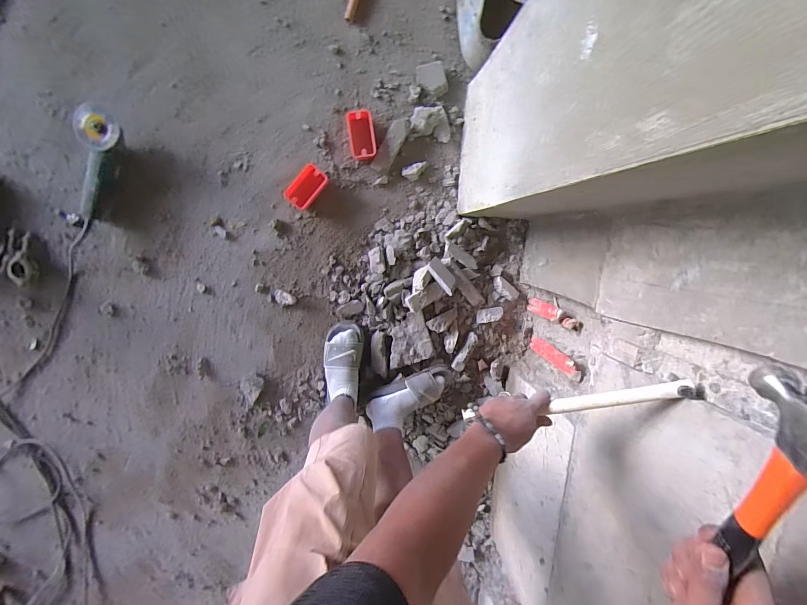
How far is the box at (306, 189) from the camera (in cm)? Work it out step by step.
Edges: (321, 170), (291, 205)
Real span: about 11.9 cm
Span in pixels = sqrt((321 - 291)^2 + (205 - 170)^2) = 46 px
Focal length: about 360 px
Depth = focal length * real span / span in pixels = 360 * 11.9 / 46 = 93.1 cm
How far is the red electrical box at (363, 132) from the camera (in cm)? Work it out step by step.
Edges: (357, 109), (365, 161)
Real span: about 13.3 cm
Span in pixels = sqrt((365 - 357)^2 + (161 - 109)^2) = 53 px
Depth = focal length * real span / span in pixels = 360 * 13.3 / 53 = 90.3 cm
